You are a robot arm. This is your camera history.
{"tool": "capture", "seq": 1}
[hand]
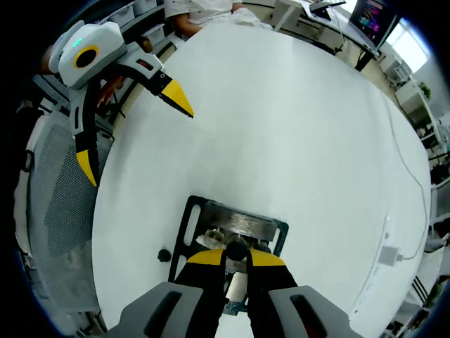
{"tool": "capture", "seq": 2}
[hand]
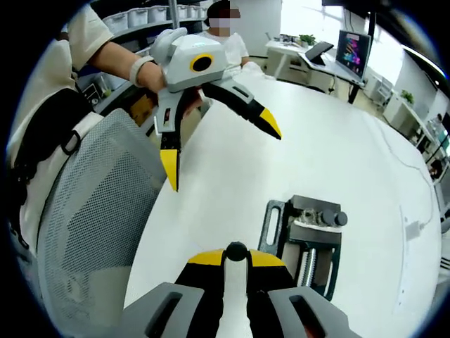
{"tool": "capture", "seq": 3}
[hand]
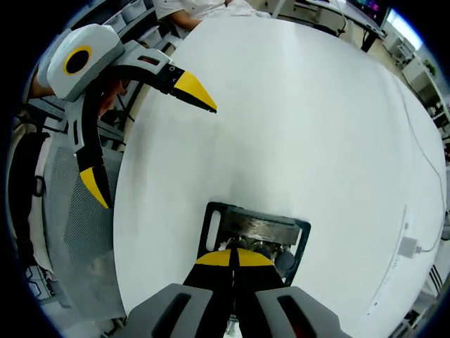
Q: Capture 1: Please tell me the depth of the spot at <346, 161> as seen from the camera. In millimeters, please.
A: 204 mm.
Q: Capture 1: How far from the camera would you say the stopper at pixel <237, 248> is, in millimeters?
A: 118 mm.
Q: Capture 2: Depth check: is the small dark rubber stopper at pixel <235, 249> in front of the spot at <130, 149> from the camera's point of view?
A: Yes.
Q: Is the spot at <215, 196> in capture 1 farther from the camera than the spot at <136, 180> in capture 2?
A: No.
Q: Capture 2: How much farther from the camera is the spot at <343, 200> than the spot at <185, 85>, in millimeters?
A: 70 mm.
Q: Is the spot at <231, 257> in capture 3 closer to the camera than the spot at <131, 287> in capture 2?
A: Yes.
